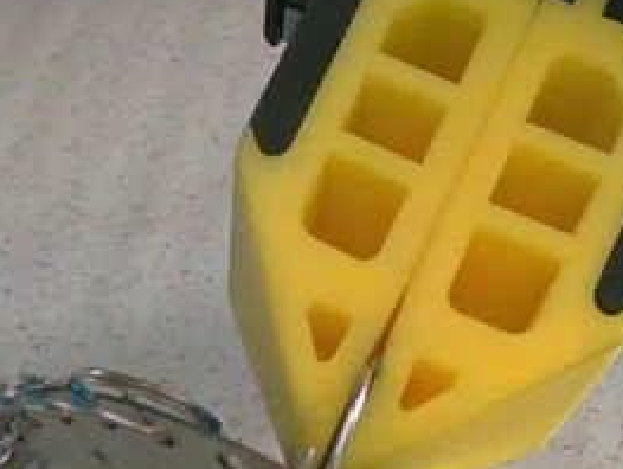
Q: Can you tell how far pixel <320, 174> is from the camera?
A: ~11.1 centimeters
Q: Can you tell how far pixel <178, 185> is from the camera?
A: ~50.0 centimeters
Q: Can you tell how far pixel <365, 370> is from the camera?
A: ~10.2 centimeters
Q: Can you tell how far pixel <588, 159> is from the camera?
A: ~10.8 centimeters
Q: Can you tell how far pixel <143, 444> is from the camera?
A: ~11.5 centimeters
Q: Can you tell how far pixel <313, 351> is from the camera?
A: ~10.5 centimeters
